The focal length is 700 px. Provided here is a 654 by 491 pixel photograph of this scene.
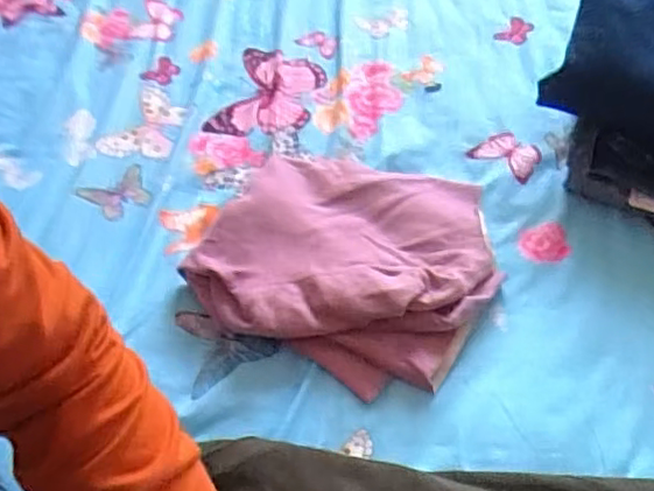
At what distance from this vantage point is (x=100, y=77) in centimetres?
88.4

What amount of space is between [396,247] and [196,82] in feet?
1.222

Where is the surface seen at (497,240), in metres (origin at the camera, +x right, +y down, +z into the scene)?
(0.166, -0.004, 0.673)

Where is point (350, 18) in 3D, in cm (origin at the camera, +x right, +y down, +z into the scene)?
(3.2, -30.4, 94.6)

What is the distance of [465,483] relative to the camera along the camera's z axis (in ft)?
1.599

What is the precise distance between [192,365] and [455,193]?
0.305m

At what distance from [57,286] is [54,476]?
9.7 cm

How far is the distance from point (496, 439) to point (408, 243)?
20.1 centimetres

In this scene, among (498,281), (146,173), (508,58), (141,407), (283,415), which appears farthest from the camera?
(508,58)

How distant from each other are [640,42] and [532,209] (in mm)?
185

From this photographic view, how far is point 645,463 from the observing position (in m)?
0.511

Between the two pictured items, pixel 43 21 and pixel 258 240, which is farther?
pixel 43 21

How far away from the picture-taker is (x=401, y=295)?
22.04 inches

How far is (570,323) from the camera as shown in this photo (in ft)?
1.952

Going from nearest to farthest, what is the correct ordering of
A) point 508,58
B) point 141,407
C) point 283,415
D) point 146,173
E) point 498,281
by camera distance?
point 141,407
point 283,415
point 498,281
point 146,173
point 508,58

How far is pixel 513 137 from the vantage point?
757 mm

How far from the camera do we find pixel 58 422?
1.137 feet

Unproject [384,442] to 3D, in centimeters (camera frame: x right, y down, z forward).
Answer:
(4.4, 15.3, 53.4)

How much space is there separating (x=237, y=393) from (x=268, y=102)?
390mm

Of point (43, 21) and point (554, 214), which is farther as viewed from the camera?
point (43, 21)

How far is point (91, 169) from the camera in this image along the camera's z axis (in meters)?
0.772

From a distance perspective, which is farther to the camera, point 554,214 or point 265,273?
point 554,214

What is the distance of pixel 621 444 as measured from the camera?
52.1 cm
